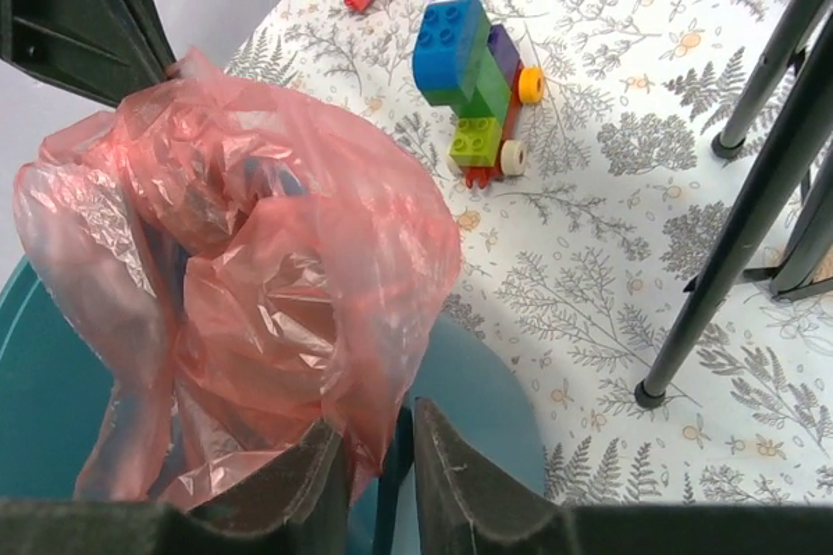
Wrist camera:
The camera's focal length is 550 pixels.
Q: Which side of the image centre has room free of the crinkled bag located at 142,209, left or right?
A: right
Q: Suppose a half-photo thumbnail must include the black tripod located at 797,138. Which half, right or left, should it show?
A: right
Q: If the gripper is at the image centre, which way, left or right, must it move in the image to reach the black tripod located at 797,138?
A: right
